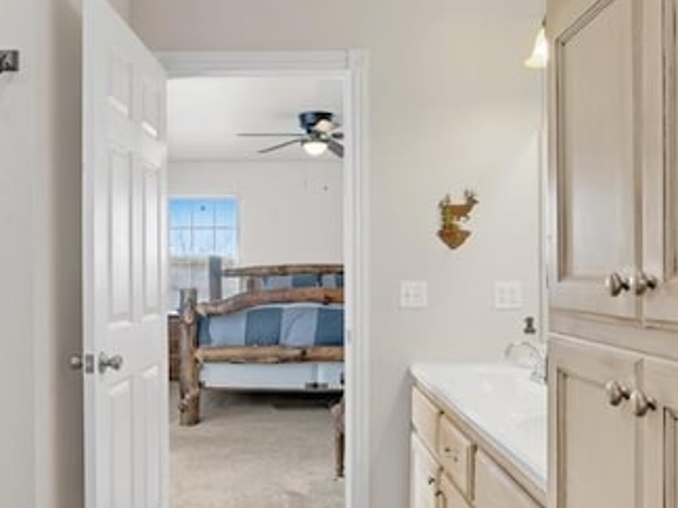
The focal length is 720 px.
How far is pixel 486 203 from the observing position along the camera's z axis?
3221mm

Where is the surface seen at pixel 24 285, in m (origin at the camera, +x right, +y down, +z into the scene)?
(-0.90, 0.09, 1.98)

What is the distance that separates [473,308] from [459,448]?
119 centimetres

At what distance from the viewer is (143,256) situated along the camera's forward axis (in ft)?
8.70

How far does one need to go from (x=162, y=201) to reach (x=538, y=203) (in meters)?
1.62

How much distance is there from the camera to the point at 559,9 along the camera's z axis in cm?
124

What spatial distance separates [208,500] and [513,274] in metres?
1.98

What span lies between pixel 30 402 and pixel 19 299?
0.96ft

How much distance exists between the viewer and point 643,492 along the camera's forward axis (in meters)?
0.90

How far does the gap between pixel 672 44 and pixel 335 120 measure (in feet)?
17.6

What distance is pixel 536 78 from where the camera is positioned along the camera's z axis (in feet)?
10.6

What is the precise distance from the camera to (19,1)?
6.59ft

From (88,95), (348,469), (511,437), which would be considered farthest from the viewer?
(348,469)

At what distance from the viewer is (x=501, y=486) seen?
1.64m

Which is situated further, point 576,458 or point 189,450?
point 189,450

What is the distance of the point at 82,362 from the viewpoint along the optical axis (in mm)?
2087

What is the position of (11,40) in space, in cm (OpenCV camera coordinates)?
(-93, -61, 200)

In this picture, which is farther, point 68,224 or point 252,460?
point 252,460

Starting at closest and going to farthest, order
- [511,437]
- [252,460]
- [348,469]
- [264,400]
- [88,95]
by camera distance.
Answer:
1. [511,437]
2. [88,95]
3. [348,469]
4. [252,460]
5. [264,400]

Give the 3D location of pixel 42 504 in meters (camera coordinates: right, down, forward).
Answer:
(-0.87, 0.74, 2.00)

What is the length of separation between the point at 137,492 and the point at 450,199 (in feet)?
5.81

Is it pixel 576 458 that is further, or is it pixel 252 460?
pixel 252 460

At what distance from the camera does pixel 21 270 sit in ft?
6.49
